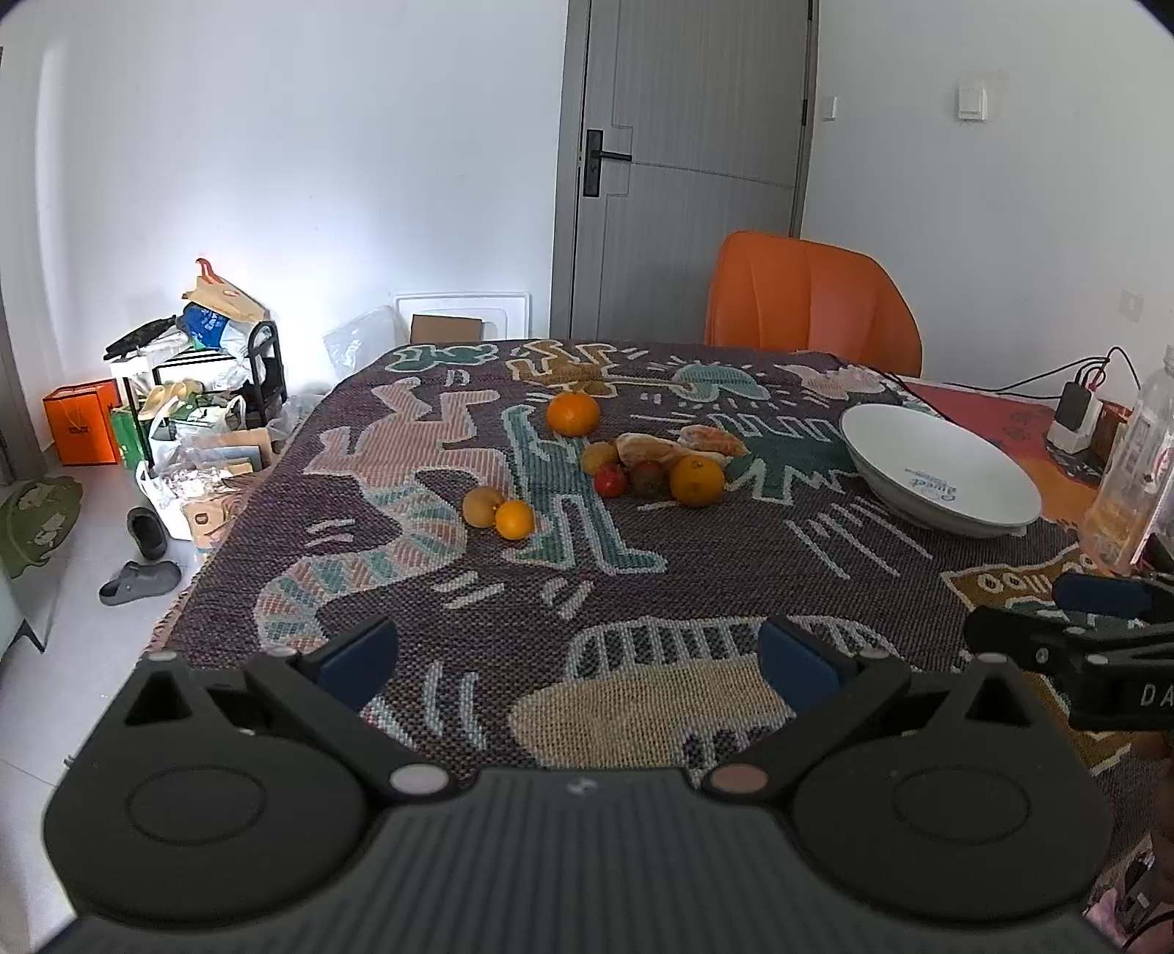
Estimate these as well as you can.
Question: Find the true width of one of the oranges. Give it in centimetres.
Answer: approximately 4.4 centimetres

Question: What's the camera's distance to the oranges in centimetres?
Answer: approximately 44.4 centimetres

